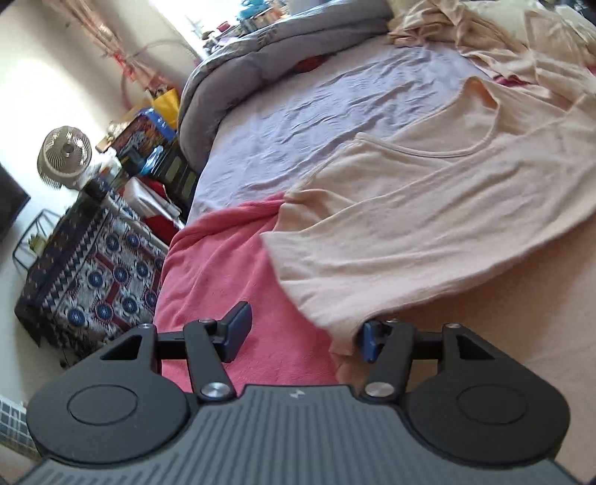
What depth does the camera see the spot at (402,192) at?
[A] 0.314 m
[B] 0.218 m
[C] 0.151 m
B

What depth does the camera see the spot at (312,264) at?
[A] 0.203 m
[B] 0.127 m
A

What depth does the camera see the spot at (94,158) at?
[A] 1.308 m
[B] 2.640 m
A

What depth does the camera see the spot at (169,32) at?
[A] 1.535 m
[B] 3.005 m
A

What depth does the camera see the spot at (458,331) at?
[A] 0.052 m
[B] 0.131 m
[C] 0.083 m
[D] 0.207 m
C

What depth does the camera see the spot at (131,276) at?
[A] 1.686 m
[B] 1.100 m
B

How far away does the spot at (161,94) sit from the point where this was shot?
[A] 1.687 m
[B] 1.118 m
A

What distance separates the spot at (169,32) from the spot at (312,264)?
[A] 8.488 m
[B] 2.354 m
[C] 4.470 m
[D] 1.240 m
B

